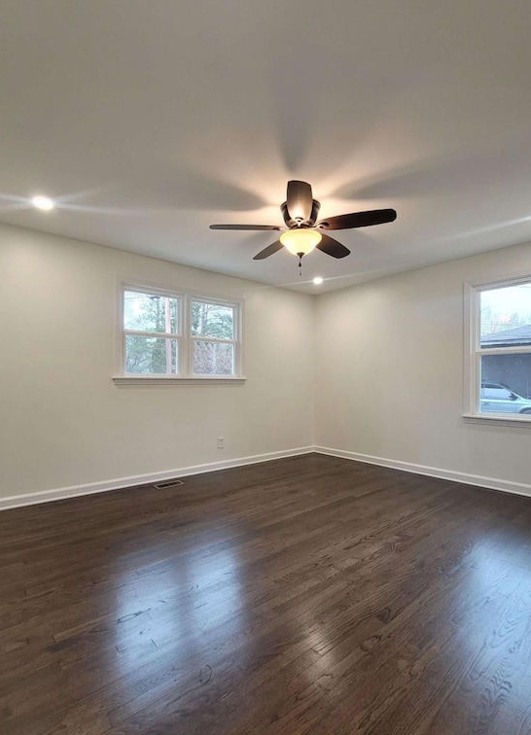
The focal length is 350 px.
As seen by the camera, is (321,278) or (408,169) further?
(321,278)

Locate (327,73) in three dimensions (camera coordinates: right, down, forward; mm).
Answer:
(307, -1439, 1797)

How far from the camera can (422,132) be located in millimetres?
2173

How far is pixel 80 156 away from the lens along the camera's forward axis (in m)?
2.46

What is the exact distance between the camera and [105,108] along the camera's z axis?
2.05 metres

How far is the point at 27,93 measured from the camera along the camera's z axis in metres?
1.97

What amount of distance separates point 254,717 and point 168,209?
3388mm

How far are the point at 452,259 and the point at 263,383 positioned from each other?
3015mm

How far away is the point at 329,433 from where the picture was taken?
5861 millimetres

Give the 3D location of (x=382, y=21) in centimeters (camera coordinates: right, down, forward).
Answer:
(50, -146, 156)

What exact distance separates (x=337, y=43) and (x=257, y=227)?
1.24 meters

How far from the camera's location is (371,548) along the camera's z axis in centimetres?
252

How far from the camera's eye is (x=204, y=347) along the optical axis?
16.0ft

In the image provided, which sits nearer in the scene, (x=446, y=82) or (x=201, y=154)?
(x=446, y=82)

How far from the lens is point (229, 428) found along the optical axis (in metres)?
5.01

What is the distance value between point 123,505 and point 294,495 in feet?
5.71

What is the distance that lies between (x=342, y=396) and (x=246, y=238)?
302 cm

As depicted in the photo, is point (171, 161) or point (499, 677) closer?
point (499, 677)

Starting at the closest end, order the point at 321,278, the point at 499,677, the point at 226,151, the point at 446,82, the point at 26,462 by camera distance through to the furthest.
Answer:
the point at 499,677 < the point at 446,82 < the point at 226,151 < the point at 26,462 < the point at 321,278

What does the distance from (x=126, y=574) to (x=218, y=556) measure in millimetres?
594

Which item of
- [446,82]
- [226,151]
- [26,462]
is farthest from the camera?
[26,462]

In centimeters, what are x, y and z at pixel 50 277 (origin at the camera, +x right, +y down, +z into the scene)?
(-220, -91, 370)

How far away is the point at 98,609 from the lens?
187 cm
